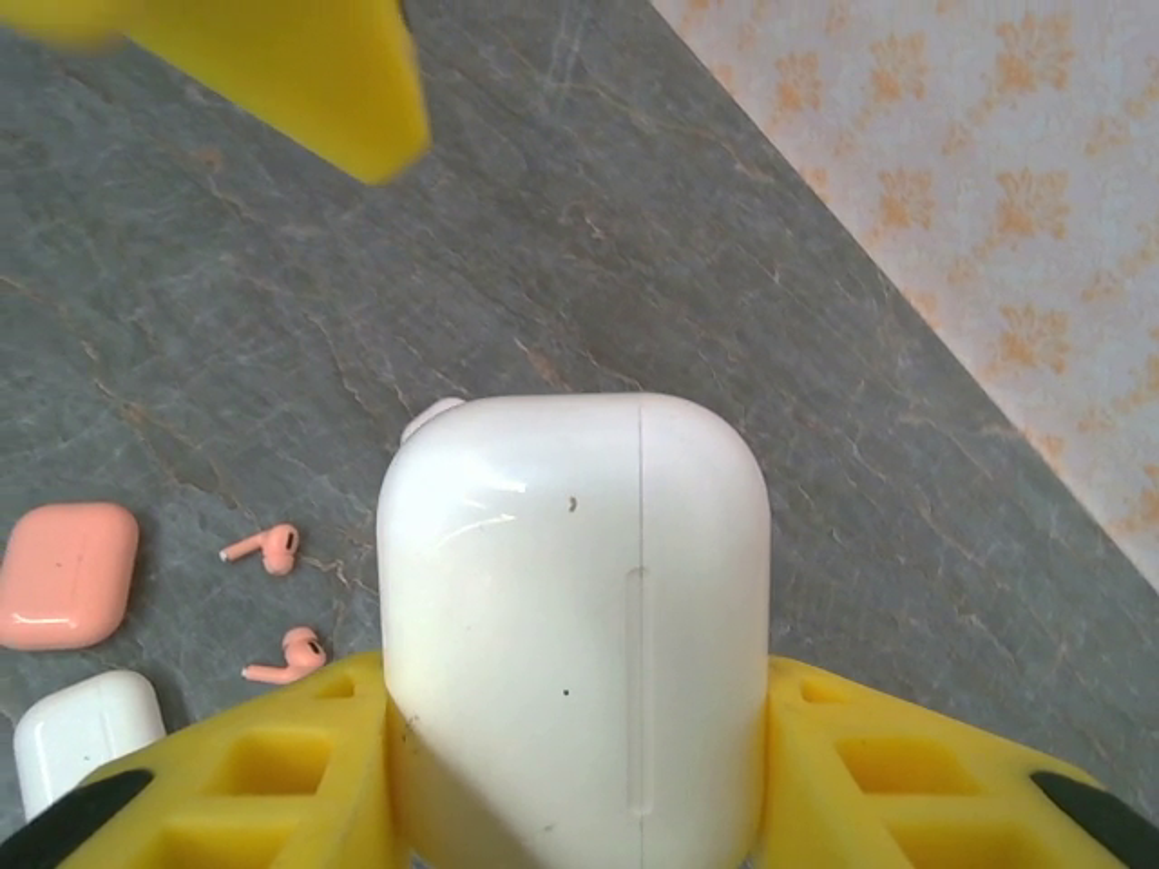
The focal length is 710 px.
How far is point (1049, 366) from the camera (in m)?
0.507
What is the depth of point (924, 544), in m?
0.434
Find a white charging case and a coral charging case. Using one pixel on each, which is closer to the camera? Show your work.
White charging case: at (573, 542), depth: about 7.2 cm
Coral charging case: at (66, 574), depth: about 27.9 cm
Compare the depths: 7.2 < 27.9
Closer: white charging case
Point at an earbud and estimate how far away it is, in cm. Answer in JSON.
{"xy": [303, 650], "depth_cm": 29.5}
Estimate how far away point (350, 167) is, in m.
0.135
